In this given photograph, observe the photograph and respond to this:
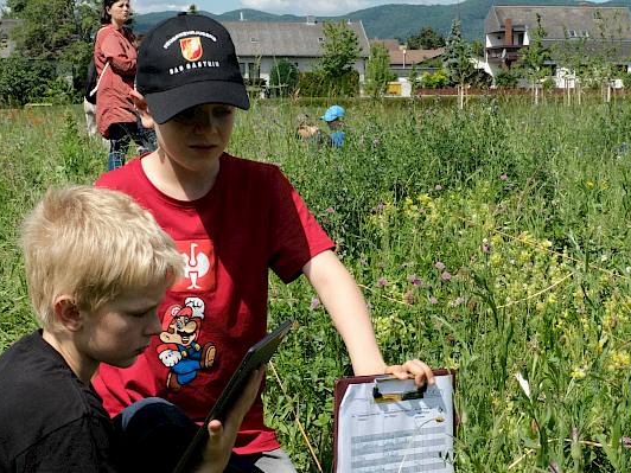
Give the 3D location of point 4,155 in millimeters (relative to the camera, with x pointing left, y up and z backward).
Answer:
(2168, 562, -6414)

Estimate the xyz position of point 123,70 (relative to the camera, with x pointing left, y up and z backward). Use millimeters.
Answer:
(1371, 1188, -6610)

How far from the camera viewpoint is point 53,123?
327 inches

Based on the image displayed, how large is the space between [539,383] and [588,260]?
87 cm

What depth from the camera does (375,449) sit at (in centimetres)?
180

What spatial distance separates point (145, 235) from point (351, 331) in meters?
0.67

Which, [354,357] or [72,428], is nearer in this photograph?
[72,428]

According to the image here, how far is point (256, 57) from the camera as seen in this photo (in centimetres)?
662

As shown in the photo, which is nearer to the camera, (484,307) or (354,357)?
(354,357)

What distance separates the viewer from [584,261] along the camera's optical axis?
3233 mm

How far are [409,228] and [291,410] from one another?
5.43 ft

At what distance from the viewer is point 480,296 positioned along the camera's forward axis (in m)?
2.69

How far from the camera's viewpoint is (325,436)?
2714 mm

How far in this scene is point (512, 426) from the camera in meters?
2.16

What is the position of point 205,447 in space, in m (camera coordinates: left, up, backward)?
(0.20, -0.38, -1.66)

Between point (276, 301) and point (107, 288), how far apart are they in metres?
1.72

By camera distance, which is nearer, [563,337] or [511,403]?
[511,403]

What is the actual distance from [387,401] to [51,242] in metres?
0.70

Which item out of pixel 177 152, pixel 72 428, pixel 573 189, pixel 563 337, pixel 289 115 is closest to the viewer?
pixel 72 428

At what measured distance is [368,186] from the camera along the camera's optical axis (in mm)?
4913

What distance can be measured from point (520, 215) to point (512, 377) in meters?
2.22

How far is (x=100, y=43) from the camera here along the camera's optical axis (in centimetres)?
665

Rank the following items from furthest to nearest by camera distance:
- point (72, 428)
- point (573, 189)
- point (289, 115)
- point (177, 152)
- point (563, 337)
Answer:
1. point (289, 115)
2. point (573, 189)
3. point (563, 337)
4. point (177, 152)
5. point (72, 428)
